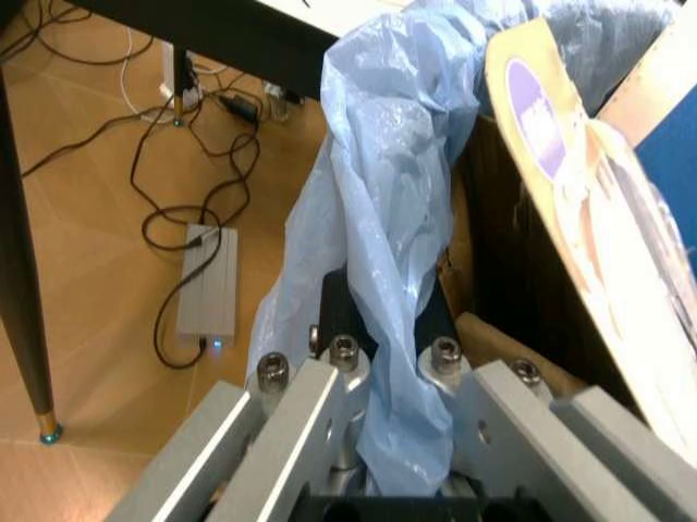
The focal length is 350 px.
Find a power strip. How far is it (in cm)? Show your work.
Position in the image: (207, 287)
Edge pixels: (183, 281), (236, 284)
Apparent size = sqrt((236 - 183)**2 + (284 - 281)**2) = 53 px
Actual size ~ 12.9 cm
Distance from the camera = focal length * actual size / apparent size = 350 * 12.9 / 53 = 85.2 cm
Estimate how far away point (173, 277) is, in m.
0.917
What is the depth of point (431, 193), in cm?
10.3
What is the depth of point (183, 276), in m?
0.888
